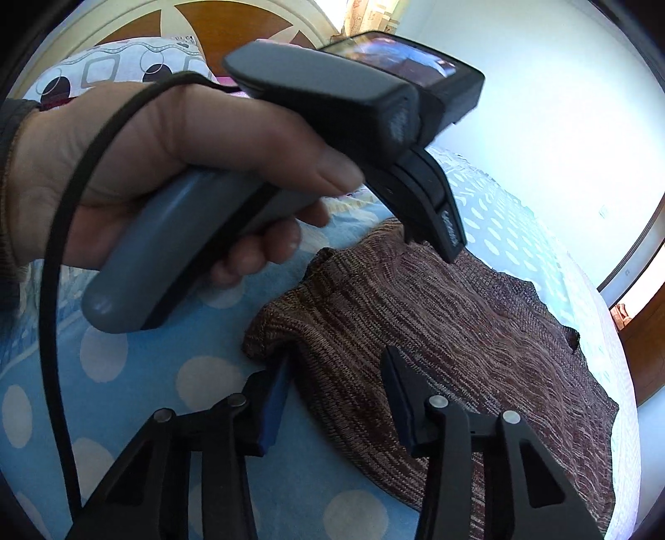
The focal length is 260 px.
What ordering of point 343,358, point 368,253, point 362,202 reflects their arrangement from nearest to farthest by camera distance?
point 343,358 < point 368,253 < point 362,202

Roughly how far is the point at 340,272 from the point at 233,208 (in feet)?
0.24

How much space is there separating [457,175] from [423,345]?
1.771 ft

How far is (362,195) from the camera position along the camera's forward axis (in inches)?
9.13

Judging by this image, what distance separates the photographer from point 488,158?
1522 millimetres

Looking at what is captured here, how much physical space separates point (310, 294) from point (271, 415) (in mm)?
68

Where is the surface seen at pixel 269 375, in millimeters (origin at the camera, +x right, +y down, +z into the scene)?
(-24, 32, 86)

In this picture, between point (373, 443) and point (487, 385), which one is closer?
point (373, 443)

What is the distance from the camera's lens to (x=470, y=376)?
0.12 metres

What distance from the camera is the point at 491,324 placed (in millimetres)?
165

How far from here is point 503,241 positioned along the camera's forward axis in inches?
13.06

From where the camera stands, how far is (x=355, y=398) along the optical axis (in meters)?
0.10

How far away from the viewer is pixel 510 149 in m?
1.38

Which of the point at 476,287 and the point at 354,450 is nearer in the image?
the point at 354,450

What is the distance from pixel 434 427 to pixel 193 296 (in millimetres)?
113

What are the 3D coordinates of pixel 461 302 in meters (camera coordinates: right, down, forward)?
(0.089, 0.011, 0.166)

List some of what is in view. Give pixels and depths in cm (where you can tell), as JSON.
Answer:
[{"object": "garment", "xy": [457, 332], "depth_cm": 14.4}, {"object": "black cable", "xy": [54, 291]}, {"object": "patterned pillow", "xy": [116, 71]}]

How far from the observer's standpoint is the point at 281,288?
131mm
